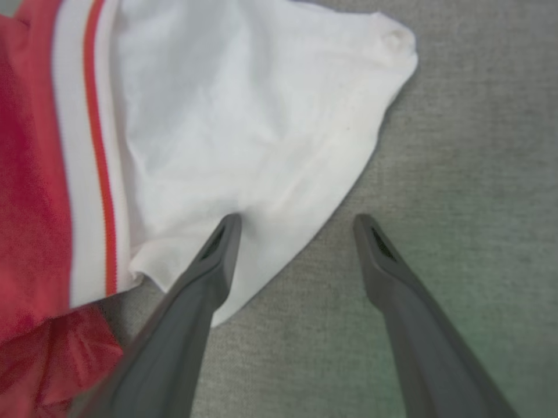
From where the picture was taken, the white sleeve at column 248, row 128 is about 0.10 m away.
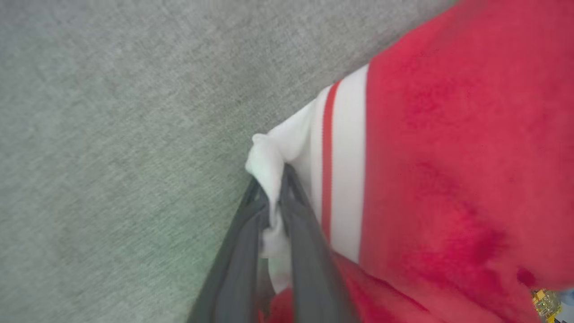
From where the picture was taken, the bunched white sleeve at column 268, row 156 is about 0.09 m away.
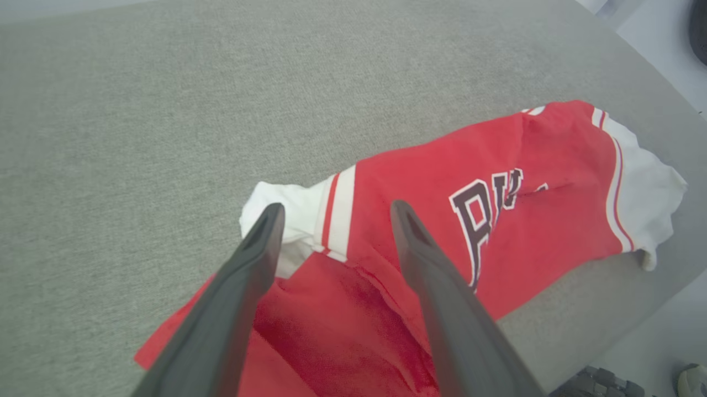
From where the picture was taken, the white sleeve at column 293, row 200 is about 0.17 m away.
